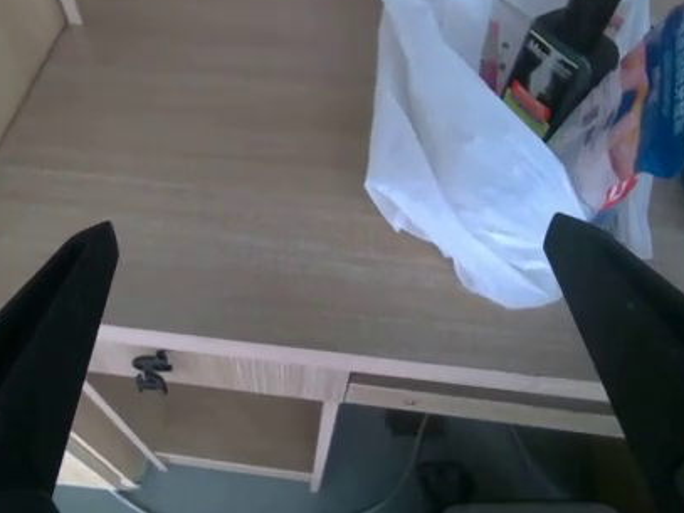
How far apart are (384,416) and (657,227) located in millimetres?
701

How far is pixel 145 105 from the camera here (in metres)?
0.48

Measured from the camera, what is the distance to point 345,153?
466 mm

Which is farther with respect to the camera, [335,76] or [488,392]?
[335,76]

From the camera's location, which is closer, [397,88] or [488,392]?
[397,88]

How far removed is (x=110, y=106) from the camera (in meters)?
0.47

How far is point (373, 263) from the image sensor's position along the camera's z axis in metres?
0.41

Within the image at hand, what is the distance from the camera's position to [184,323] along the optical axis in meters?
0.37

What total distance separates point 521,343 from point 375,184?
0.470ft

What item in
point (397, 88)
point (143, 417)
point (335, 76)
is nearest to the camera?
point (397, 88)

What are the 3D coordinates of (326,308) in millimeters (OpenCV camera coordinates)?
(-12, 36, 385)

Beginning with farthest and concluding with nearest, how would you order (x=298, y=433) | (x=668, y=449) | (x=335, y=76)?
(x=298, y=433) > (x=335, y=76) > (x=668, y=449)

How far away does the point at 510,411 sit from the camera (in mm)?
490

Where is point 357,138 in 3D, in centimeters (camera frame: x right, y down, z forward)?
(1.1, -9.8, 47.6)

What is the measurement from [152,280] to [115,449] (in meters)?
0.53

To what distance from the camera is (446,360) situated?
14.68 inches

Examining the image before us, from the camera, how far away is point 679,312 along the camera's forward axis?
9.9cm

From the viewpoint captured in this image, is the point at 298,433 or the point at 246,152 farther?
the point at 298,433

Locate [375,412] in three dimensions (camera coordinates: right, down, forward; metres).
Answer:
(0.059, 0.293, 1.058)

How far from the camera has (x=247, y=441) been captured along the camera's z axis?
35.06 inches

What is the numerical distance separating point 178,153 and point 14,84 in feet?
0.52

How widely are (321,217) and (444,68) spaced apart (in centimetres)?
13.4

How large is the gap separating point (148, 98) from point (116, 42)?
0.09m
